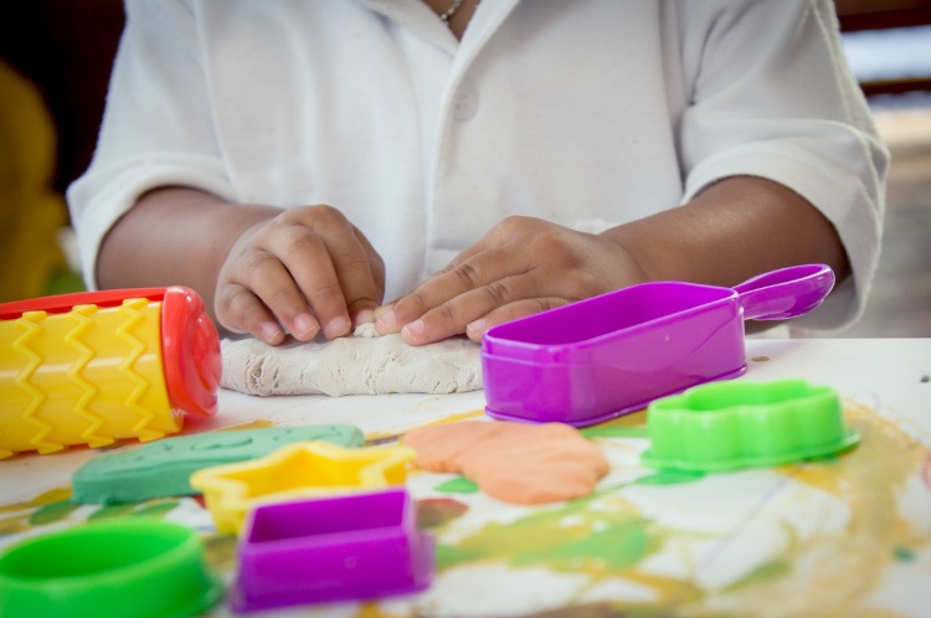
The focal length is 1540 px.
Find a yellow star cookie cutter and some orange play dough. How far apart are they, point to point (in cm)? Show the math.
Yellow star cookie cutter: at (297, 477), depth ≈ 48.5 cm
Orange play dough: at (513, 458), depth ≈ 49.1 cm
Gap across the image ≈ 6.8 cm
Depth gap = 49.1 - 48.5 = 0.6 cm
Distance = sqrt(gap across the image^2 + depth gap^2) = sqrt(6.8^2 + 0.6^2) = 6.8 cm
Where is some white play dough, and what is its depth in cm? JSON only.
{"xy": [351, 366], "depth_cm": 62.3}
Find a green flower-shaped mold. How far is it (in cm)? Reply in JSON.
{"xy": [745, 425], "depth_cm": 47.7}
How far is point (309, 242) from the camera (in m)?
0.672
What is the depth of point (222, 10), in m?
0.876
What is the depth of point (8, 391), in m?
0.562
